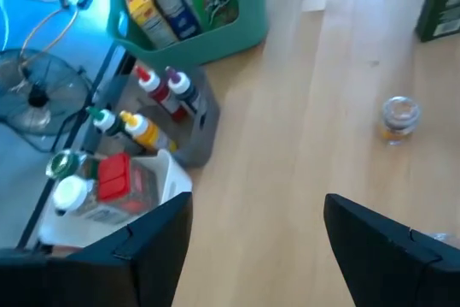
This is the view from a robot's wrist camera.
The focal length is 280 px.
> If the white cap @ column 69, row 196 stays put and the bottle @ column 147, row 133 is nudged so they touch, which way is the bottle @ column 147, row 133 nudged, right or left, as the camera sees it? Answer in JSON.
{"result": "left"}
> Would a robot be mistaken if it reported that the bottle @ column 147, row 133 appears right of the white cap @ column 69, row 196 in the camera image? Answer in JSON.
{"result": "no"}
